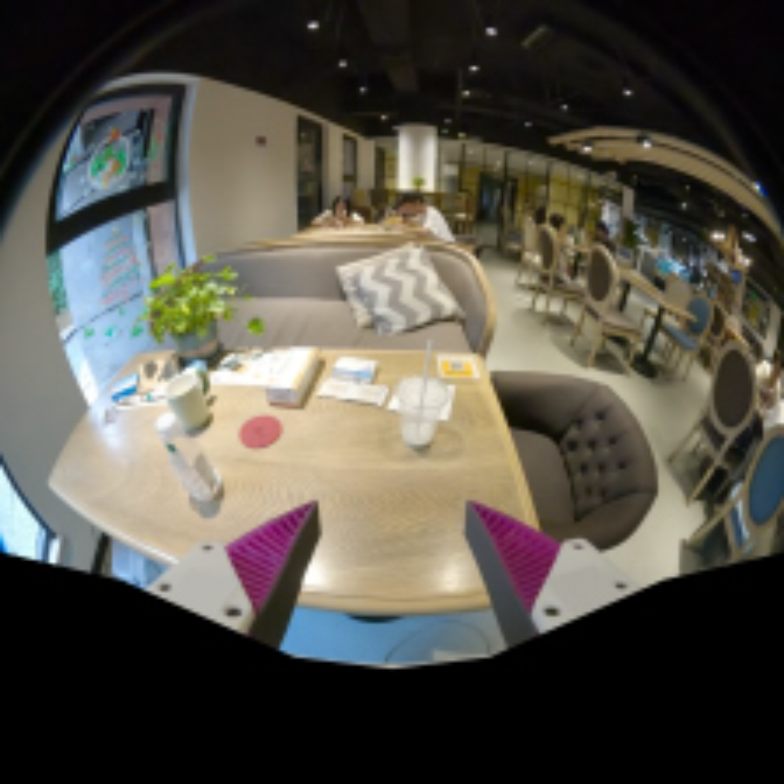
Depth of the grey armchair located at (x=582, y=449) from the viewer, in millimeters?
Its depth is about 779 mm.

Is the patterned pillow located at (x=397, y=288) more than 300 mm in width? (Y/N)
Y

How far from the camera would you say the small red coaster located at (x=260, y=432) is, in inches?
Around 22 in.

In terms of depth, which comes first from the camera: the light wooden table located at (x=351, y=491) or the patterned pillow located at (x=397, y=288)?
The light wooden table is the nearer one.

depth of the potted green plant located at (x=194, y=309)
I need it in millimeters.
The potted green plant located at (x=194, y=309) sits about 638 mm away.

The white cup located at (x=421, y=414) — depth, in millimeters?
That's 503 mm.

